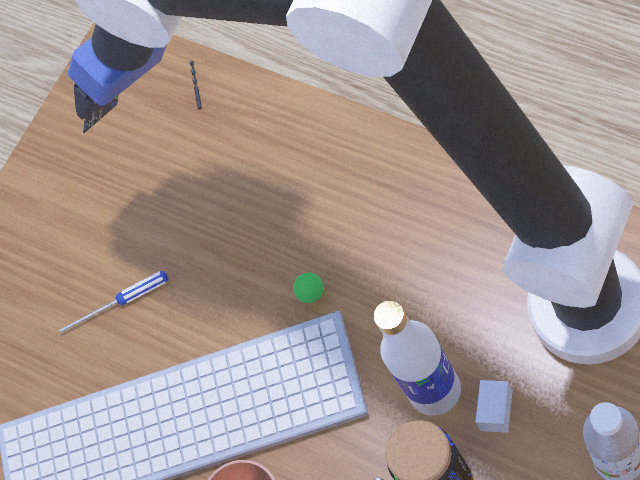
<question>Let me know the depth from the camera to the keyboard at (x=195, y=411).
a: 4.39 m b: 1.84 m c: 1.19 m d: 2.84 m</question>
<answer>b</answer>
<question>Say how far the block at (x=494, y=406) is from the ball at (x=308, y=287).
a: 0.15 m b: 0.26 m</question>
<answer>b</answer>
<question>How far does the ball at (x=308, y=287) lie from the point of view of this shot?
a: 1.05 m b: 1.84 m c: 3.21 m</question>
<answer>b</answer>
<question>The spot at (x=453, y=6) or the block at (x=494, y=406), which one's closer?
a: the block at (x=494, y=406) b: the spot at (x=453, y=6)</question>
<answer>a</answer>
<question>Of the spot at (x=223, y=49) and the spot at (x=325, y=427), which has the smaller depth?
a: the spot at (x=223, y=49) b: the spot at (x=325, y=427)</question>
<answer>b</answer>
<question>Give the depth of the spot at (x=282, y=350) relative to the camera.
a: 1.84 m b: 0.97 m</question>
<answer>a</answer>
